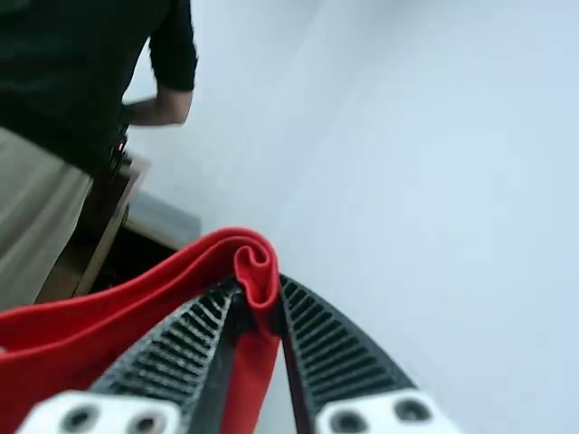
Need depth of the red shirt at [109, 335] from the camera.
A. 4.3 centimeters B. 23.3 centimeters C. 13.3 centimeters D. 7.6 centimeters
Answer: C. 13.3 centimeters
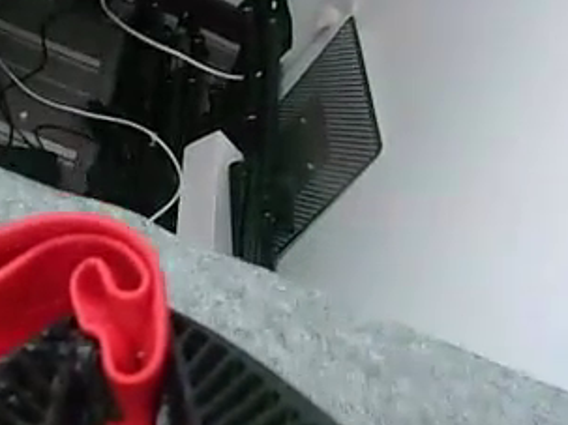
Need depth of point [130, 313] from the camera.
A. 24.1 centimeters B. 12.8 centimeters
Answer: B. 12.8 centimeters
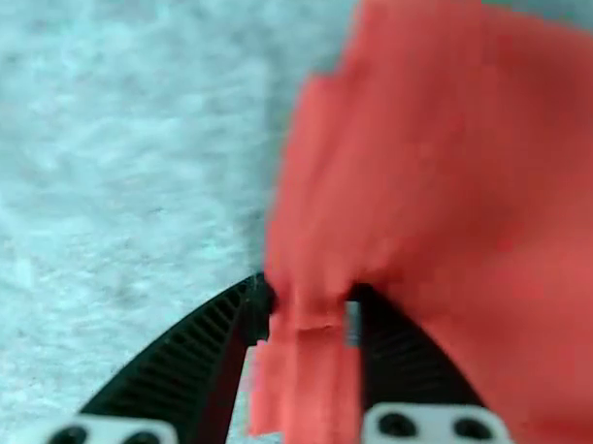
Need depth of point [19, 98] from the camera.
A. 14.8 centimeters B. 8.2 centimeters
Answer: B. 8.2 centimeters
